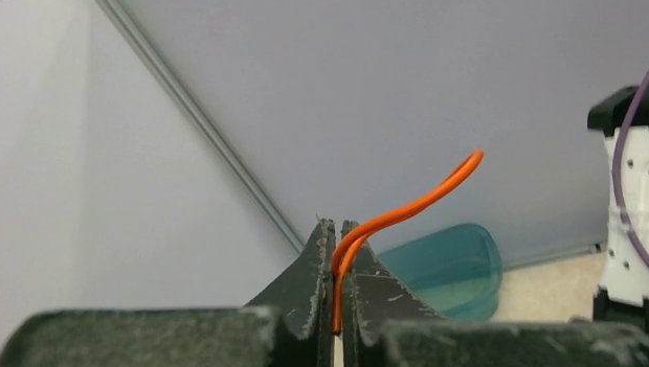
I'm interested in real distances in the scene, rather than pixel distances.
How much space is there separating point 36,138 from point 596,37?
3.035 feet

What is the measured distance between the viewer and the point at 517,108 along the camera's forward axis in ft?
2.690

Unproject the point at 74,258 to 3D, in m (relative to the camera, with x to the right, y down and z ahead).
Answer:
(-0.397, 0.120, 0.731)

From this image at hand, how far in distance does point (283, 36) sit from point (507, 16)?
0.413 meters

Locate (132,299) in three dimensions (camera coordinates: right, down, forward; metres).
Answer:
(-0.329, 0.199, 0.789)

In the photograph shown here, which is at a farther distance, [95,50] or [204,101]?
[204,101]

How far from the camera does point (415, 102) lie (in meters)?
0.876

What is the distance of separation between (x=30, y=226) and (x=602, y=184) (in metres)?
0.993

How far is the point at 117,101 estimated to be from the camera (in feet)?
2.897

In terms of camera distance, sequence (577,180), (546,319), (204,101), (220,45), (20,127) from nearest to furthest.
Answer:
(20,127), (546,319), (577,180), (220,45), (204,101)

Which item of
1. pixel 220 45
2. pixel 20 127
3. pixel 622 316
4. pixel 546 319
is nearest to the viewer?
pixel 622 316

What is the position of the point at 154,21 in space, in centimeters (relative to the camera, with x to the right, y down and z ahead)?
(-35.6, -34.1, 94.9)

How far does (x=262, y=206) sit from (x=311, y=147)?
0.698ft

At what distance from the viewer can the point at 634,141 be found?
43.9cm

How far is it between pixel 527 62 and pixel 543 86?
0.055 m

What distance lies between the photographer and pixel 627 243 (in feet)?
1.456

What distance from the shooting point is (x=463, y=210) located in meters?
0.978

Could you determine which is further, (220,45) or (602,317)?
(220,45)

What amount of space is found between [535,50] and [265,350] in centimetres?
84.4

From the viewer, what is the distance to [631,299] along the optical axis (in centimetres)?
44.0

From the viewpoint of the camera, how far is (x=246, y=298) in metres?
0.994

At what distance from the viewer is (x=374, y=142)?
954 millimetres

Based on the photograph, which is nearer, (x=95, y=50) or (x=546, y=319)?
(x=546, y=319)
